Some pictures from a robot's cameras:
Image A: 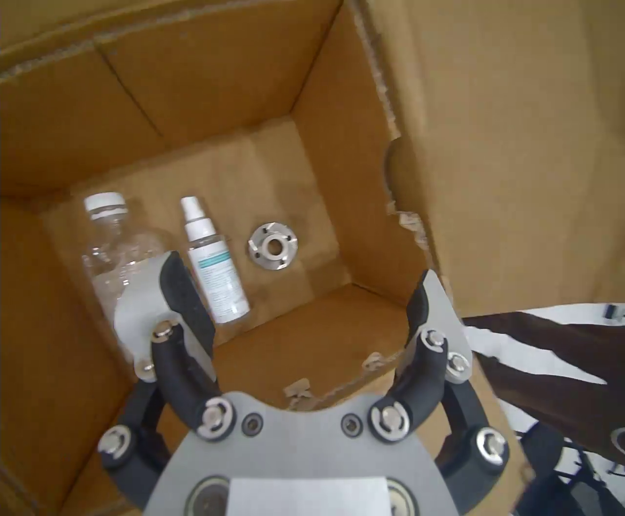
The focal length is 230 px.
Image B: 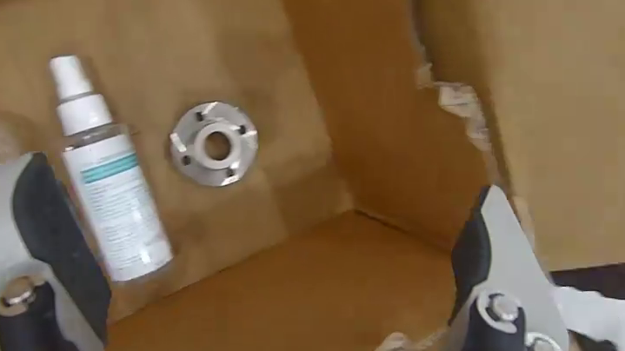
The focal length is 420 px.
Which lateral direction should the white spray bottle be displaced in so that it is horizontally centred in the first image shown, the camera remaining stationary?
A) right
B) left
A
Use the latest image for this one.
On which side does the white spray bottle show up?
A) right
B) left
B
